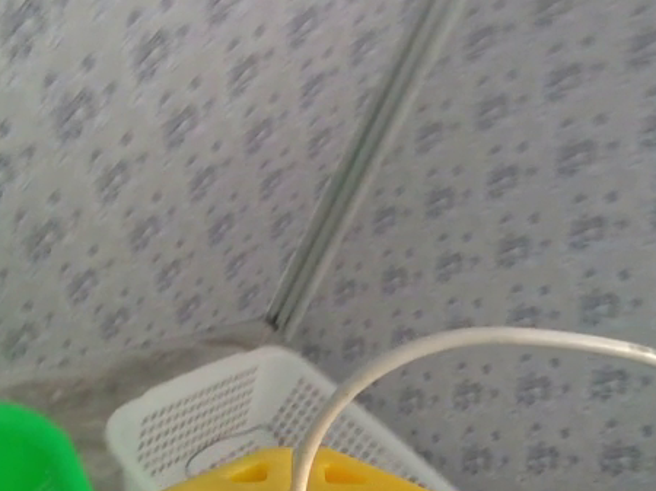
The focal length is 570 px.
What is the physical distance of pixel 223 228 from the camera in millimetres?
721

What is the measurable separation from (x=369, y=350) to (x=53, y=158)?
20.83 inches

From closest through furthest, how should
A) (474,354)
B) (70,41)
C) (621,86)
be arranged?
1. (70,41)
2. (621,86)
3. (474,354)

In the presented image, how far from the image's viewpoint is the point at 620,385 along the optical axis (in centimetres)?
65.9

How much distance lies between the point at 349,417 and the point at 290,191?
0.317 metres

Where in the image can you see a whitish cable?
(454,344)

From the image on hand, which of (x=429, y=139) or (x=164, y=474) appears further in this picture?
(x=429, y=139)

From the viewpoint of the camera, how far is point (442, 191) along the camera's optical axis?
77.3cm

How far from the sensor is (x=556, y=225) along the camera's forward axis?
2.263 ft

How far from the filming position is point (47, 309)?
1.920 ft

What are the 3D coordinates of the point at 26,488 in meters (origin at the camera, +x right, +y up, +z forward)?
(-0.236, -0.191, 0.424)

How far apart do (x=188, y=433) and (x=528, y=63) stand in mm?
568

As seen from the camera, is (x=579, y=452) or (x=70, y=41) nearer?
(x=70, y=41)

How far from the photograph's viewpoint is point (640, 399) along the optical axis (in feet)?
2.125

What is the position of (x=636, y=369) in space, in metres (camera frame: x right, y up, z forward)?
(0.339, -0.137, 0.648)

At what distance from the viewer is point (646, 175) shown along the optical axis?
633 millimetres

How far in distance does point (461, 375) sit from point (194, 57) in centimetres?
51.8

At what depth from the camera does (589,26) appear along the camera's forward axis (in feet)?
2.156
